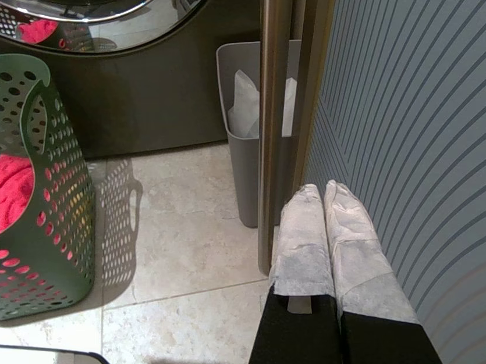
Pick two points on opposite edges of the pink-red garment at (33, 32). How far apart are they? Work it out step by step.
Physical span ≈ 6.2 cm
Opposite edges: (21, 35), (56, 27)
Apparent span = √((56 − 21)² + (35 − 27)²) = 36 px
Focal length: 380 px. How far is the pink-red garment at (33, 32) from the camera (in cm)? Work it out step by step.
Distance from the camera = focal length × physical span / apparent span = 380 × 6.2 / 36 = 65.4 cm
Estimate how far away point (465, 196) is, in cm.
22.2
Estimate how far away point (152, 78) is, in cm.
75.6
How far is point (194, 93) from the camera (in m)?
0.809
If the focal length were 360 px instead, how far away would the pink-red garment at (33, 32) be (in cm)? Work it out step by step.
Distance from the camera = focal length × physical span / apparent span = 360 × 6.2 / 36 = 62.0 cm
